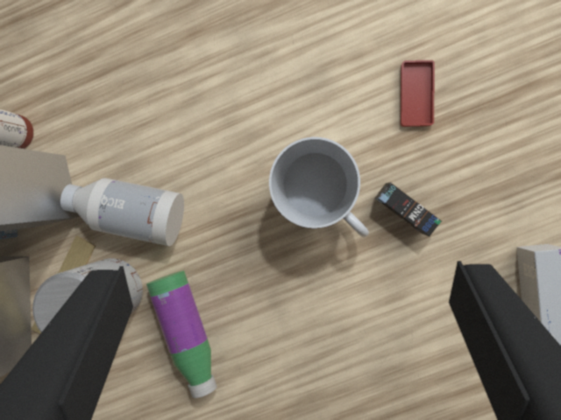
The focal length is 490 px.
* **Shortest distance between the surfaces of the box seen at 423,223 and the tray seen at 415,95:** 0.066 meters
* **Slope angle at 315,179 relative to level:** 0 degrees
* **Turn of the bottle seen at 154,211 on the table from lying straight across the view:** 11 degrees
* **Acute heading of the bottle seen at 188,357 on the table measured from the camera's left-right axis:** 71 degrees
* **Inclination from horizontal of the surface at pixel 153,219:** 2 degrees
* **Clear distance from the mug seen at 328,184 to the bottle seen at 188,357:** 0.138 meters
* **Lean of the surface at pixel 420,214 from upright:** 90 degrees
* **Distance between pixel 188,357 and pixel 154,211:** 0.164 meters
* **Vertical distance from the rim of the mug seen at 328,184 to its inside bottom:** 0.097 meters
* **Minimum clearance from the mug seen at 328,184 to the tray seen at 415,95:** 0.078 meters
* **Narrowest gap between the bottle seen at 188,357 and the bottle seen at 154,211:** 0.032 meters
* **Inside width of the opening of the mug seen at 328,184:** 0.082 meters
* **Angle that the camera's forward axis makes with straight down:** 5 degrees
